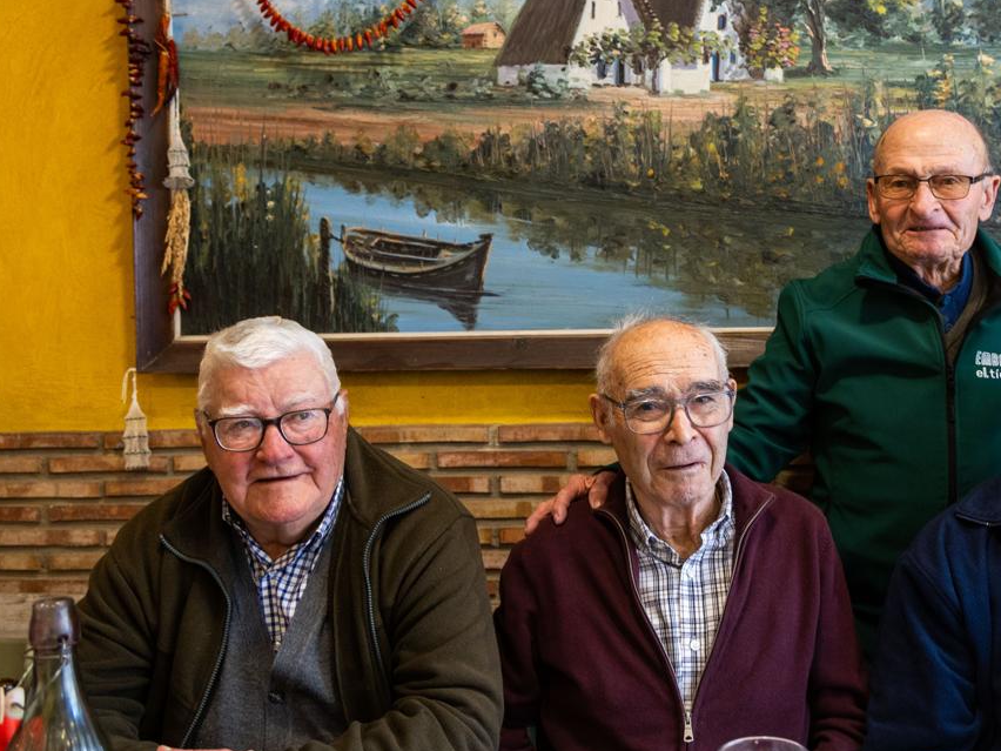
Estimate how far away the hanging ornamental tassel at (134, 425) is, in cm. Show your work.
Opposite edges: (131, 367), (138, 469)
Real size ≈ 26.9 cm
Size in pixels = sqrt((138 - 131)^2 + (469 - 367)^2) = 102 px
Focal length ≈ 1110 px
Depth = focal length * real size / size in pixels = 1110 * 26.9 / 102 = 292.7 cm
